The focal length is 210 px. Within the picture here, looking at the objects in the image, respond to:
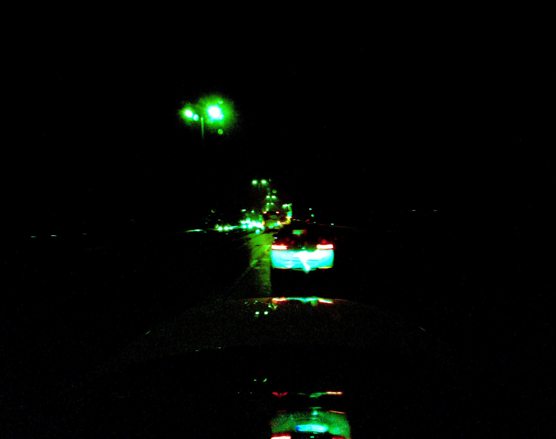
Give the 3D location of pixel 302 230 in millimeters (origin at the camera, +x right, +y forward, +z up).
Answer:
(533, 5280, -316)

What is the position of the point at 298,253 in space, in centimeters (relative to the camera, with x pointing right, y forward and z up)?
(40, 513, -85)

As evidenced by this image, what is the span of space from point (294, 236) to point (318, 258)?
31.5 inches

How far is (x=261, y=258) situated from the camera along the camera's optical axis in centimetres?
857

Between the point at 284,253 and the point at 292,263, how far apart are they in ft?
0.98

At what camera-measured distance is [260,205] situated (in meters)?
45.6

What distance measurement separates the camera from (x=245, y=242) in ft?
48.6

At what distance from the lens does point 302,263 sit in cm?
507

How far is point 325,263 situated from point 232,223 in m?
66.5

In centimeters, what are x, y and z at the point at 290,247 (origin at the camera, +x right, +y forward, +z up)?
(21, 518, -71)

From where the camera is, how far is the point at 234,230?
23034 millimetres

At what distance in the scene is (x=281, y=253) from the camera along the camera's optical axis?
17.0ft

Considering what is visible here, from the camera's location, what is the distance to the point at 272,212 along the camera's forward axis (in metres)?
31.6

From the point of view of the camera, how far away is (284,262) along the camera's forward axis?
5132 millimetres

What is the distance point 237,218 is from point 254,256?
6172 centimetres

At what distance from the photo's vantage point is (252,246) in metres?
12.6

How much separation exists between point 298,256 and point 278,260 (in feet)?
1.68
